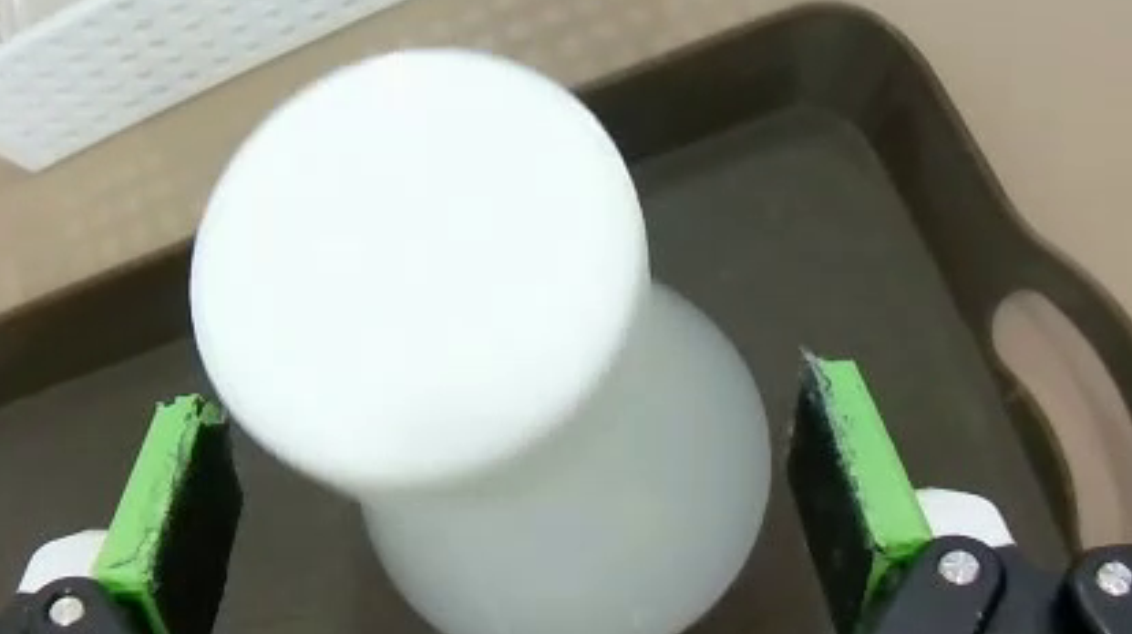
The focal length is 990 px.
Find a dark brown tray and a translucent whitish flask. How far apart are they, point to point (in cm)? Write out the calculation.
Dark brown tray: at (829, 214), depth ≈ 27.5 cm
Translucent whitish flask: at (433, 323), depth ≈ 10.1 cm
Gap in the image plane ≈ 10.3 cm
Depth gap = 27.5 − 10.1 = 17.4 cm
Total distance = √(gap in the image plane² + depth gap²) = √(10.3² + 17.4²) = 20.2 cm
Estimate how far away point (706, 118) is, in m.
0.286
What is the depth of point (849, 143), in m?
0.282
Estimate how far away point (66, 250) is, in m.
0.321
